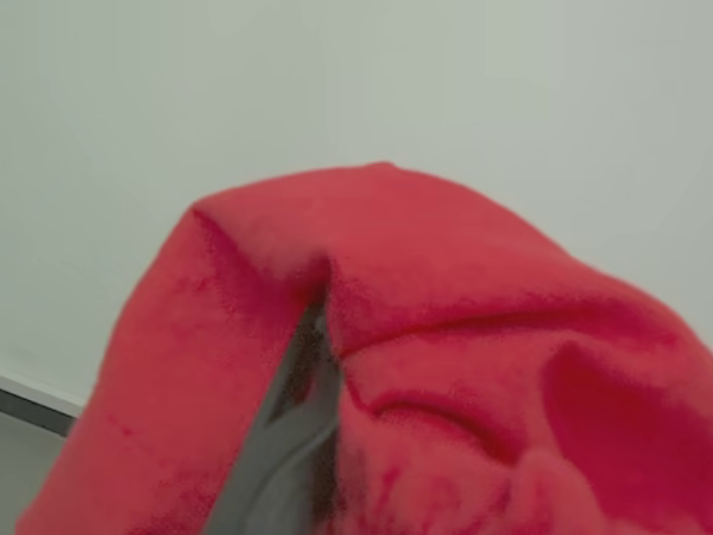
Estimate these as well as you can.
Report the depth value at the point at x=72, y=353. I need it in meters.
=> 0.896 m
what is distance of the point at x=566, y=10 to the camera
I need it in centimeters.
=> 55.4 cm
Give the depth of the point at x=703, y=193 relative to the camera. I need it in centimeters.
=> 55.6 cm
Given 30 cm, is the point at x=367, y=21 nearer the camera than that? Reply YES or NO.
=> NO
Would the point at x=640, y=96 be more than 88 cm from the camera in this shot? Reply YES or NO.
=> NO
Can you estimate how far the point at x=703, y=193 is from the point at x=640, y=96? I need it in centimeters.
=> 9.7 cm
